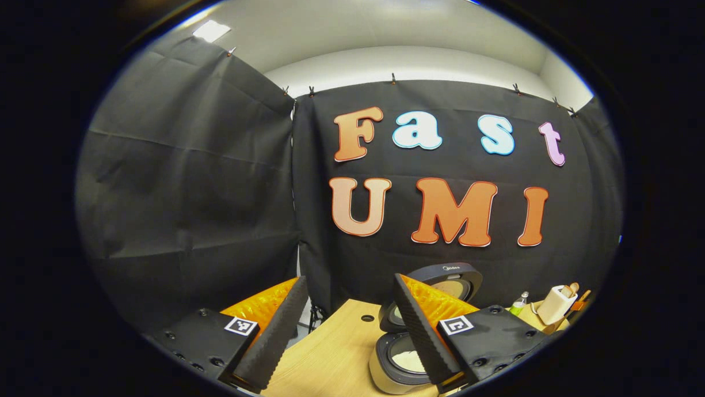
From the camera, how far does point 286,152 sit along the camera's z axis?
1.005 meters

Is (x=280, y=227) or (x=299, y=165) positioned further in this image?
(x=299, y=165)

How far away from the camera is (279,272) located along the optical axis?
0.860 metres

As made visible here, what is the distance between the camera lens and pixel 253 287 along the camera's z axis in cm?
66.6

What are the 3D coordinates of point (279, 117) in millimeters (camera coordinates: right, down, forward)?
(-428, -549, 936)

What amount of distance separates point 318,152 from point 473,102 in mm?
923

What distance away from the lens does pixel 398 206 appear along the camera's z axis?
31.40 inches

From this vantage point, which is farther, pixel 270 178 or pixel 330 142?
pixel 330 142

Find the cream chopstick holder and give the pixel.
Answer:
(555, 303)

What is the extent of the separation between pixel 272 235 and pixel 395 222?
59.8 centimetres

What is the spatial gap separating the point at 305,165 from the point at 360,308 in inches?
35.87

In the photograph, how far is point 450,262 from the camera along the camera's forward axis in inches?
27.16

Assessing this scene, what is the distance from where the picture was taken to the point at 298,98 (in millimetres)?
1031

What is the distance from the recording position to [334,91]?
38.14 inches

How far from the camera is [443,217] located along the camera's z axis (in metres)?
0.710

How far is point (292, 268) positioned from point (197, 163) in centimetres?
80.9

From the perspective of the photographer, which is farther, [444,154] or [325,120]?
[325,120]

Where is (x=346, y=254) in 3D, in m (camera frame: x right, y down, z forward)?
(-0.029, 0.337, 0.927)
